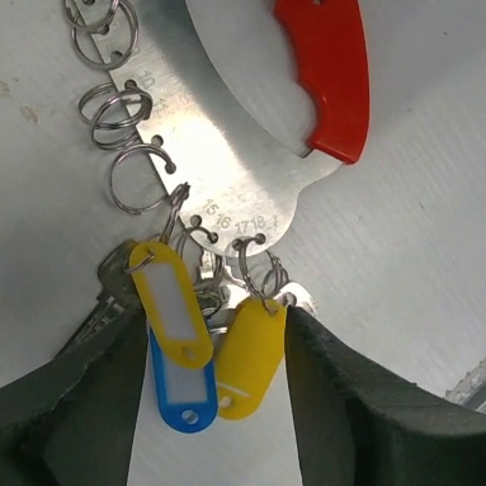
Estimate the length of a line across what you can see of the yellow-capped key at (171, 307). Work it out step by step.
Real size ≈ 4.7 cm
Edge pixels: (148, 243), (194, 368)
Size in the image = √((194 − 148)² + (368 − 243)²) = 133 px
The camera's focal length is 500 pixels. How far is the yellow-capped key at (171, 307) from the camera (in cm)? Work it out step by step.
Distance from the camera = focal length × real size / size in the image = 500 × 4.7 / 133 = 17.7 cm
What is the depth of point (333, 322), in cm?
19.4
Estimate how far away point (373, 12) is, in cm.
18.3
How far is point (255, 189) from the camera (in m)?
0.181
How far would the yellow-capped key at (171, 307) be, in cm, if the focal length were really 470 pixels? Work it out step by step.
Distance from the camera = focal length × real size / size in the image = 470 × 4.7 / 133 = 16.6 cm
